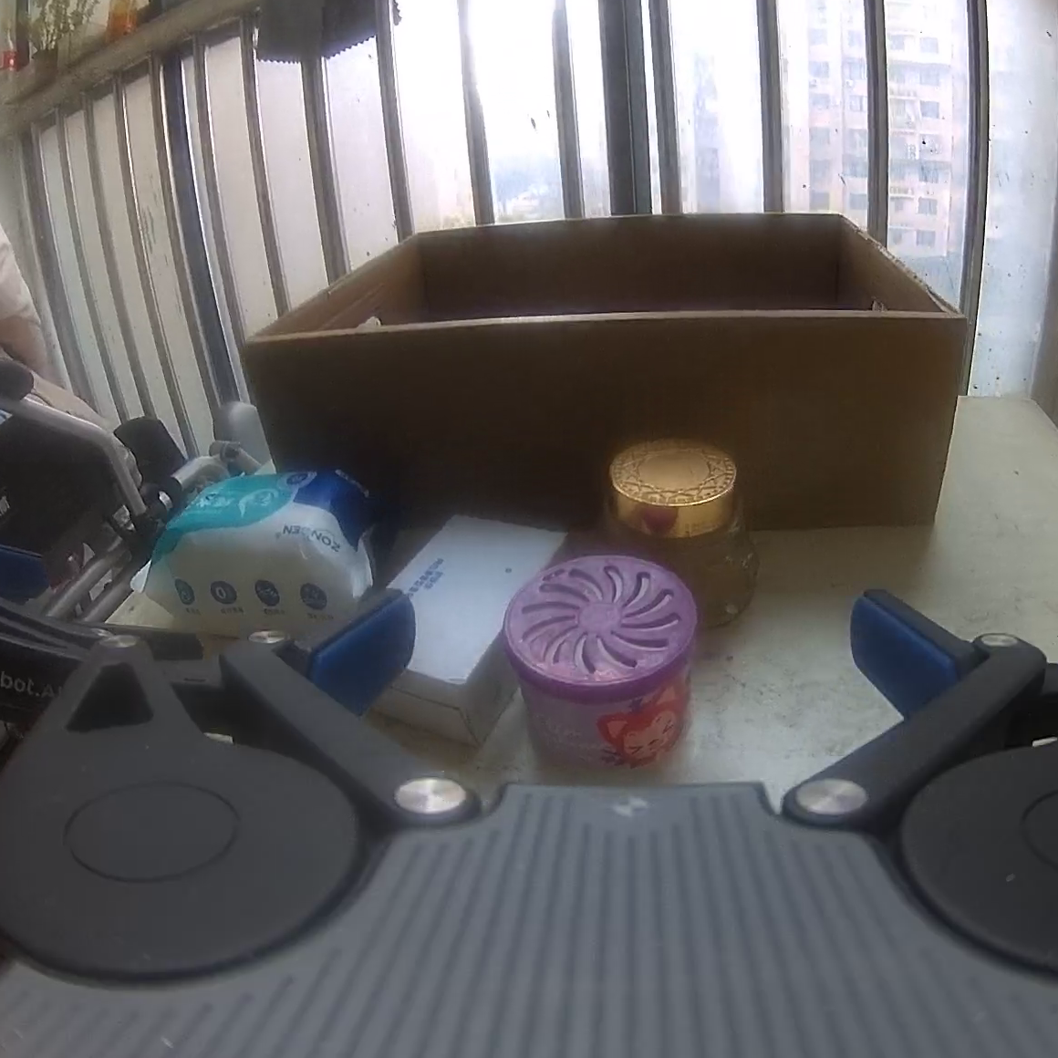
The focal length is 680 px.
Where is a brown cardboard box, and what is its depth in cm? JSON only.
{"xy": [779, 339], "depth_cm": 32.3}
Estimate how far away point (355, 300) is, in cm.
48.3
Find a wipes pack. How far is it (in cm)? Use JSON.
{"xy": [262, 549], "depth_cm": 28.5}
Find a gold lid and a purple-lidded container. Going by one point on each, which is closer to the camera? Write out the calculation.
Gold lid: pixel (672, 487), depth ≈ 29.1 cm
Purple-lidded container: pixel (601, 631), depth ≈ 23.8 cm
Comparison: 23.8 < 29.1
Closer to the camera: purple-lidded container
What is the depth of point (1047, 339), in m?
0.791
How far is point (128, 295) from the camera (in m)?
1.097
